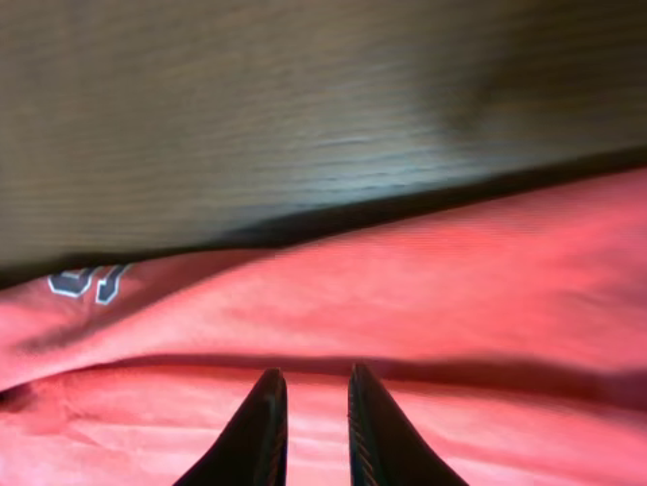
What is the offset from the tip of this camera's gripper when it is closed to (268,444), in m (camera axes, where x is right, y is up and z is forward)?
(-0.006, 0.005, -0.030)

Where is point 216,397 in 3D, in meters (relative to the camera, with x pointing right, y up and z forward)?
(-0.047, -0.067, 0.189)

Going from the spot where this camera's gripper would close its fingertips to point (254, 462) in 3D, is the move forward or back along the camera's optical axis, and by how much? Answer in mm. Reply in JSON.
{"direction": "back", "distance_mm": 37}

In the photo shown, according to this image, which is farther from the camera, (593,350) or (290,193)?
(290,193)

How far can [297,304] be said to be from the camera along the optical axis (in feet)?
0.53

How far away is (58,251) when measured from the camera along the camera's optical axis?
225 mm

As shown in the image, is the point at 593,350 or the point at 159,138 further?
the point at 159,138

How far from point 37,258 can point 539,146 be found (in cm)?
24.7

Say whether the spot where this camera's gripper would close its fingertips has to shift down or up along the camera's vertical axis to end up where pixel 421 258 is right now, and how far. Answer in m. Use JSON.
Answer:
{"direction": "up", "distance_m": 0.029}

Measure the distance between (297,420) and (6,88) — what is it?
201 mm

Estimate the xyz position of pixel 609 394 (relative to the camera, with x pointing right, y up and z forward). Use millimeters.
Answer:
(89, -47, 137)

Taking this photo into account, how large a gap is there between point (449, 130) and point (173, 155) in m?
0.11

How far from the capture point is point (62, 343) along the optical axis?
0.715 ft

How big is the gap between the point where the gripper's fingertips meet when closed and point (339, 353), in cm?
7.0

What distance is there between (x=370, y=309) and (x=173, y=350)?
0.305 ft

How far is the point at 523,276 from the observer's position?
5.32 inches

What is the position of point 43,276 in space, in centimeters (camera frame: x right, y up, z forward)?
(-15.5, -1.8, 23.8)

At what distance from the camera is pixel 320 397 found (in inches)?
6.67

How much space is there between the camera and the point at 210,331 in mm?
178

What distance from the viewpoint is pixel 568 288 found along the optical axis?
132 mm

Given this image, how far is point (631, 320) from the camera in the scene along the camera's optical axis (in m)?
0.13

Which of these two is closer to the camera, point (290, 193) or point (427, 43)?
point (427, 43)

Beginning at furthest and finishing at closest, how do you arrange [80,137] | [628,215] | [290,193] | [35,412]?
[35,412] → [80,137] → [290,193] → [628,215]

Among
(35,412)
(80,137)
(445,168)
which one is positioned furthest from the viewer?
(35,412)

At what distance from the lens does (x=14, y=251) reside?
0.24 metres

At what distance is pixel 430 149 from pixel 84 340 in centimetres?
18.3
